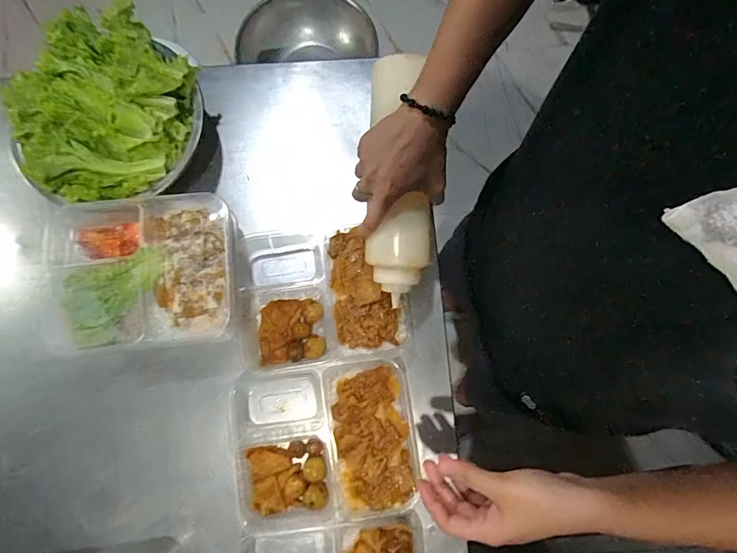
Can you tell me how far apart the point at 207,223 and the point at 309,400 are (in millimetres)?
256

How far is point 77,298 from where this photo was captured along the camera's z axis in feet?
1.62

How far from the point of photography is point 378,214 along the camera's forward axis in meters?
0.46

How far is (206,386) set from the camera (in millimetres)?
564

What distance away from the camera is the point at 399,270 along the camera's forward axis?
48.5 cm

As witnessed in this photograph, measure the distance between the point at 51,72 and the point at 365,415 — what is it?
0.57 m

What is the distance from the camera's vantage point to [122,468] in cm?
53.2

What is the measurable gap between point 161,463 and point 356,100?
0.56 meters

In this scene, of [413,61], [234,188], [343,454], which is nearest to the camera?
[413,61]

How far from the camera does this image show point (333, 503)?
1.647ft

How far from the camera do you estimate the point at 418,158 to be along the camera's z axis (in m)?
0.42

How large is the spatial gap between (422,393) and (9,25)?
205.3 cm

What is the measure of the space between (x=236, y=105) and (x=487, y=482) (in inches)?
22.96

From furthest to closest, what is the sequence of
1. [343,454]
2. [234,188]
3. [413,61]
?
[234,188], [343,454], [413,61]

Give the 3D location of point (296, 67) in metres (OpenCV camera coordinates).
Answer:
(-0.109, -0.316, 0.644)

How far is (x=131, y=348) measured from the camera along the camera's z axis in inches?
19.15

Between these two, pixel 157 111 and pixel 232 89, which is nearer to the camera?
pixel 157 111

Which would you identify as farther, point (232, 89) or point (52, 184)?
point (232, 89)

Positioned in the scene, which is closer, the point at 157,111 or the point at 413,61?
the point at 413,61

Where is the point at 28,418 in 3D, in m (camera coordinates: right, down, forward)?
(-0.436, 0.182, 0.547)

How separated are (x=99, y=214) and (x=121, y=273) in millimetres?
92

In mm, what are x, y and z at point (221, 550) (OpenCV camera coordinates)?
(-178, 331, 517)

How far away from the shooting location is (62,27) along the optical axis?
524mm
